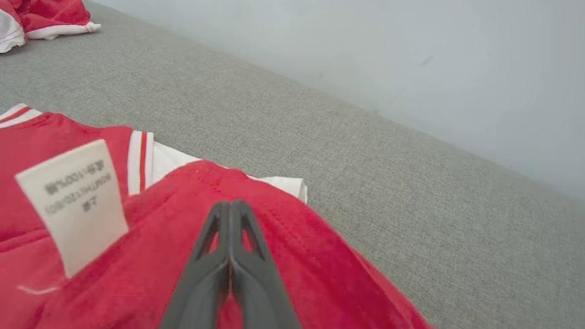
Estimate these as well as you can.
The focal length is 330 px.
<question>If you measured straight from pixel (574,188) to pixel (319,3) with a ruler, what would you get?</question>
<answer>37.9 cm</answer>
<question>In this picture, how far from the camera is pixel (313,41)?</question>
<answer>48.1 cm</answer>
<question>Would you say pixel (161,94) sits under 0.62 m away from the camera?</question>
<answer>yes</answer>
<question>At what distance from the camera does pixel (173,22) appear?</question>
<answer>58.0 cm</answer>
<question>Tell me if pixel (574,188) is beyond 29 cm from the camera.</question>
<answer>yes</answer>
